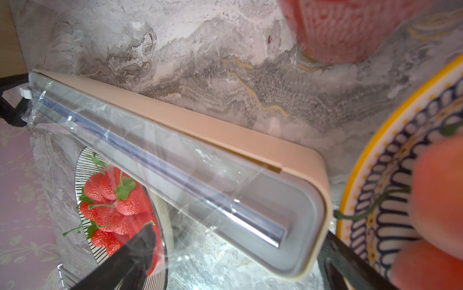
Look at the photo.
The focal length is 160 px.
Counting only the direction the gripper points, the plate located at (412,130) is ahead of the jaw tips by 0.3 in.
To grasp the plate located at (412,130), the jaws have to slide right.
